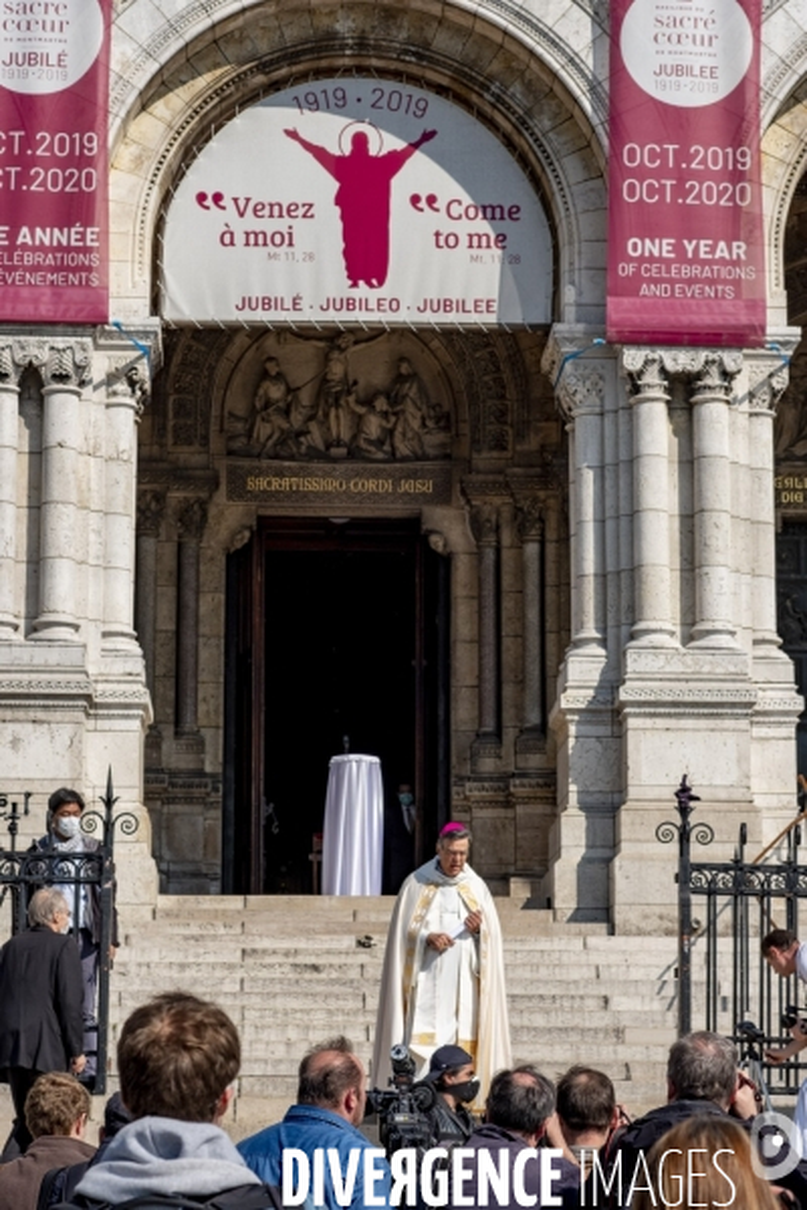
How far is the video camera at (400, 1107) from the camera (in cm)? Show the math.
Edge pixels: (390, 1054), (432, 1142)
Physical span ~ 34.2 cm
Span in the image = sqrt((432 - 390)**2 + (1142 - 1054)**2) = 98 px
Focal length ~ 2380 px
Distance from the camera = focal length * physical span / span in the image = 2380 * 34.2 / 98 = 830.6 cm
